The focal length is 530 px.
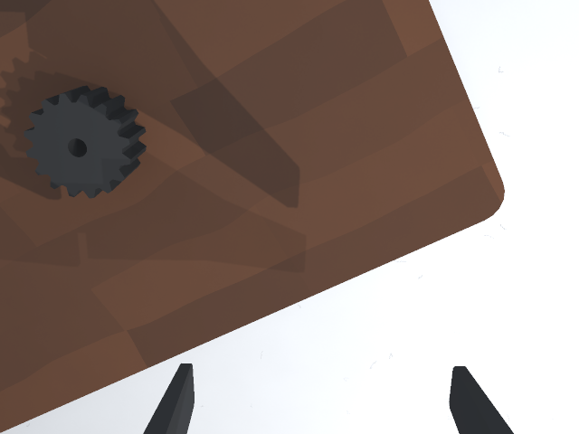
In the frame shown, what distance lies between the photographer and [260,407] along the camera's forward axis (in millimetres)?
295

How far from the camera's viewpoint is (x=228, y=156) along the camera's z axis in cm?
24.1

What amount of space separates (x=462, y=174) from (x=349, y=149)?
0.05m

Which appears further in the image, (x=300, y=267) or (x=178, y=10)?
(x=300, y=267)

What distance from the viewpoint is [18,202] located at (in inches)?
9.98

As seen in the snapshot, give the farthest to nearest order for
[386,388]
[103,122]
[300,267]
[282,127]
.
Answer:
1. [386,388]
2. [300,267]
3. [282,127]
4. [103,122]

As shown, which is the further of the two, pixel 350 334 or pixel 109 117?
pixel 350 334

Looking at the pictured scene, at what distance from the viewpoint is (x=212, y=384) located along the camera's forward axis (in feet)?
0.95

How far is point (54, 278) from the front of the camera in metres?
0.27

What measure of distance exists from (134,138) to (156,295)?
0.281 ft

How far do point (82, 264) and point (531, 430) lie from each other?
0.26m

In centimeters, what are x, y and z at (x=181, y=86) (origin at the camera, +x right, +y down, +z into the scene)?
(-4.7, -5.6, 23.0)

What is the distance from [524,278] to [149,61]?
20.0cm

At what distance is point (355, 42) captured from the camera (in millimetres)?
220

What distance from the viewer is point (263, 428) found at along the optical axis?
0.30 metres

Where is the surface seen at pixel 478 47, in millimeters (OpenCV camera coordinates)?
(78, -70, 221)

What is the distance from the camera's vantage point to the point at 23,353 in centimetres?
28.6
